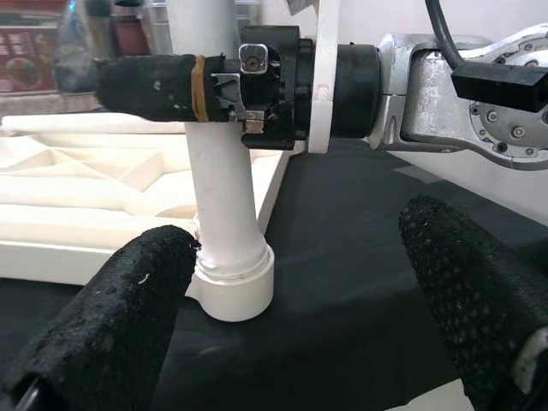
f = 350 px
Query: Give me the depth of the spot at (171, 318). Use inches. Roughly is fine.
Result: 3 inches.
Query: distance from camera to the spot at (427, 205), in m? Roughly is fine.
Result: 0.09 meters.
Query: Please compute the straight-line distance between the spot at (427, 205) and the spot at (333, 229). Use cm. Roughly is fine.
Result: 24 centimeters.
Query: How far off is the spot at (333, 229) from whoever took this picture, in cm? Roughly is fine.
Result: 33 centimeters.
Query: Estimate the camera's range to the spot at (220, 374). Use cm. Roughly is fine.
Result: 21 centimeters.
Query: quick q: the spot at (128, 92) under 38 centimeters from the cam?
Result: Yes.
